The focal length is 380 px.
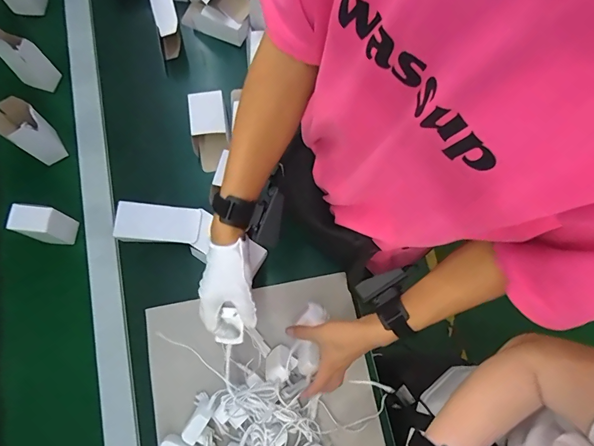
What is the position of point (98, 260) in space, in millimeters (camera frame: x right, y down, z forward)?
(-342, 66, 654)

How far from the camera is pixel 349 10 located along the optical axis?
0.30 m

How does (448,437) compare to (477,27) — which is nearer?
(477,27)

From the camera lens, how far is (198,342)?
656 mm

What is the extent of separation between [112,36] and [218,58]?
0.747 ft

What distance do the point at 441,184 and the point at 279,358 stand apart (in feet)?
1.29

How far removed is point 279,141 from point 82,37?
2.023ft

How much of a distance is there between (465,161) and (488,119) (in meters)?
0.05

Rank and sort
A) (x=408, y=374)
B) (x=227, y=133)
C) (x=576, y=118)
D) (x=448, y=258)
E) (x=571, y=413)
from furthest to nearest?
(x=227, y=133) → (x=408, y=374) → (x=448, y=258) → (x=571, y=413) → (x=576, y=118)

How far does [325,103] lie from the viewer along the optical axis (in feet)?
1.34

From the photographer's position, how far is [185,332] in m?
0.65

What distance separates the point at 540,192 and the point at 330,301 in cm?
45.2

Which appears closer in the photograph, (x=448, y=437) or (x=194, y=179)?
(x=448, y=437)

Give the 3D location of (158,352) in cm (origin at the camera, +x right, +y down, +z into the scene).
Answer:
(-23.0, 21.5, 62.8)

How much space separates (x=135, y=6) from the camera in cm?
82.9

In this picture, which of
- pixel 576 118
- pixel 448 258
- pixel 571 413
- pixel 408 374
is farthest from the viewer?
pixel 408 374

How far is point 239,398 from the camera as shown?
0.55 metres

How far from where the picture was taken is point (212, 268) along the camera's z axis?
0.48m

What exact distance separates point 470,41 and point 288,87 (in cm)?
23.4

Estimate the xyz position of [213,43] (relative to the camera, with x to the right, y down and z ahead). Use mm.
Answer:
(-175, -372, 809)

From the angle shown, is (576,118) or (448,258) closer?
(576,118)

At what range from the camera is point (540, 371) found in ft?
1.25

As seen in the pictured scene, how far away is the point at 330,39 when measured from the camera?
341 millimetres
